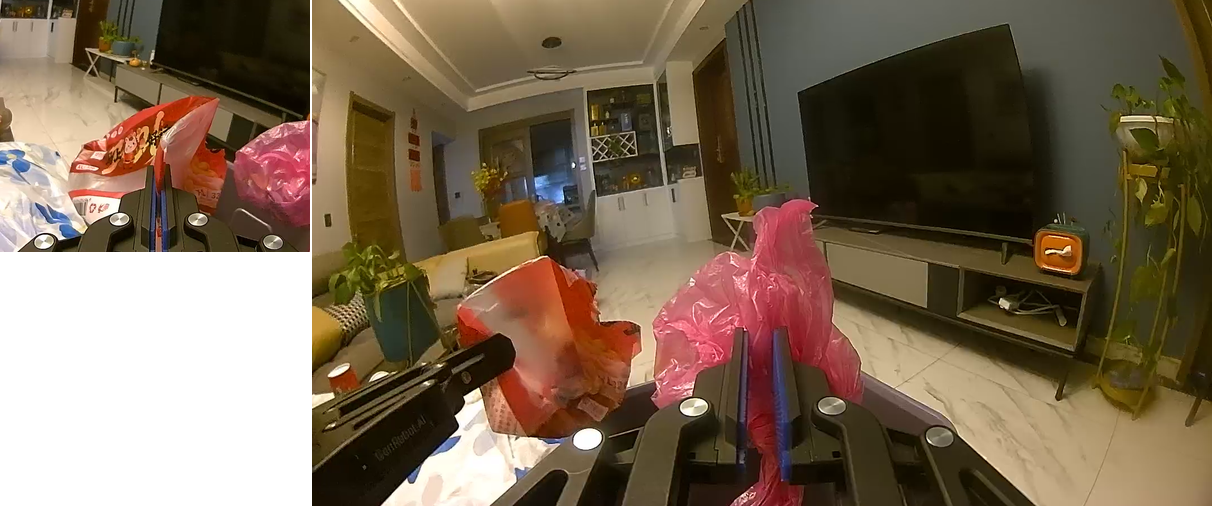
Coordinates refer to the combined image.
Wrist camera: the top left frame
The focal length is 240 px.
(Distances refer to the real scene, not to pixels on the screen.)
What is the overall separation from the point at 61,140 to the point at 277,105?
1.430m

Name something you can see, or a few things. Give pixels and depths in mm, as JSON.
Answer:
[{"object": "TV", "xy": [240, 39], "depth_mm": 1504}, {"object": "pink bag", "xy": [284, 166], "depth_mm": 150}, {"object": "red printed snack bag", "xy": [145, 145], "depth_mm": 151}]

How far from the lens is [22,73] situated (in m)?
3.039

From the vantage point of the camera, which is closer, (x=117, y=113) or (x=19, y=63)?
(x=117, y=113)

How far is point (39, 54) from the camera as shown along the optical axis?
4.248 meters

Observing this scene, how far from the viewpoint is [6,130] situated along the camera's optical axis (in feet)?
2.203

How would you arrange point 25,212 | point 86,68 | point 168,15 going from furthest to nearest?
point 86,68, point 168,15, point 25,212

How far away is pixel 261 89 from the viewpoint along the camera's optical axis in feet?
4.757

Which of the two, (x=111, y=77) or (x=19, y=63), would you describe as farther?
(x=19, y=63)

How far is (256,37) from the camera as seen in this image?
1407 millimetres

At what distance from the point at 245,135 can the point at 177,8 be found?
1.249 meters

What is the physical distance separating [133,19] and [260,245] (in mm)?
2899

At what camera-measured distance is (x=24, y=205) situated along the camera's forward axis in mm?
217

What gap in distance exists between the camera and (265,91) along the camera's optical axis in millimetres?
1428

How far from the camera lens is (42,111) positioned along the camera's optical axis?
6.334 feet

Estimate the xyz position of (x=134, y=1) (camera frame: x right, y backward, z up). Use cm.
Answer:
(-24.7, -258.3, 147.2)

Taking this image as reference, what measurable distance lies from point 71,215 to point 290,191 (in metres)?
0.229

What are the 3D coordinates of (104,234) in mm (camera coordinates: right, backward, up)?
(-17, -74, -37)
